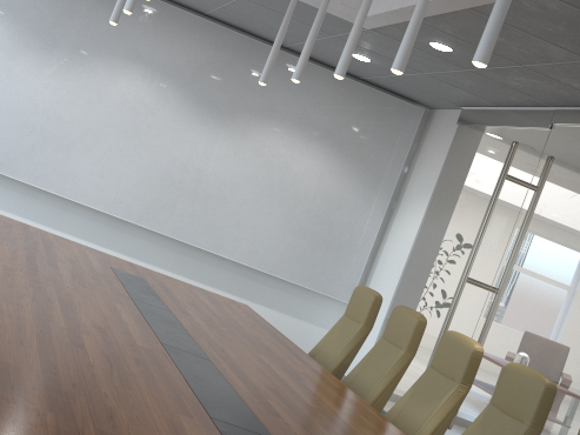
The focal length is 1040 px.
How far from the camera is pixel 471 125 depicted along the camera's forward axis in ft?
37.6

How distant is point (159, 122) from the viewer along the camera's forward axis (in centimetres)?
1172

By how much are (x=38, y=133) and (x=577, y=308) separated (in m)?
5.98

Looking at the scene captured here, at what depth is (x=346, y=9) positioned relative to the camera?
906 centimetres

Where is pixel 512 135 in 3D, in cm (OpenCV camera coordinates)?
(217, -81, 1056)

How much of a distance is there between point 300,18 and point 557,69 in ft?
8.72

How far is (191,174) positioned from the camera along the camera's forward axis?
39.0ft

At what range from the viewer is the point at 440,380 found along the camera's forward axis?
20.7 feet

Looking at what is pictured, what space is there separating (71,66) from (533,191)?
5089mm

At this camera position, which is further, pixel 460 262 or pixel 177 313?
pixel 460 262

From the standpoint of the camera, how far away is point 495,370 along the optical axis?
933cm

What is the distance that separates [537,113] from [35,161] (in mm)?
5299

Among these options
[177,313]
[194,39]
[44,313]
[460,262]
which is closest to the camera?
[44,313]

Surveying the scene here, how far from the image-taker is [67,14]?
11307mm

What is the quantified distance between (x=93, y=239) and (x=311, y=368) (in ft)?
20.0

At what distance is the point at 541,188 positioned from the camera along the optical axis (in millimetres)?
9694

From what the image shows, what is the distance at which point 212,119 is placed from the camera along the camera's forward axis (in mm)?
11875

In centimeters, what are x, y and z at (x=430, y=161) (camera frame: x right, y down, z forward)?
(159, -65, 1225)

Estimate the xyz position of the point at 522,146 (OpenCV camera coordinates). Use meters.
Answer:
(2.21, -0.69, 10.29)

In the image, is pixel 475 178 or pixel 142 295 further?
pixel 475 178

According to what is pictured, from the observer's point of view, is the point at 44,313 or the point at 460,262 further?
the point at 460,262

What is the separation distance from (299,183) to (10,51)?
12.0ft

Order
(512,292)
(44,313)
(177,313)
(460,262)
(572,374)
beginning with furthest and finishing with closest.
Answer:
(460,262) → (512,292) → (572,374) → (177,313) → (44,313)
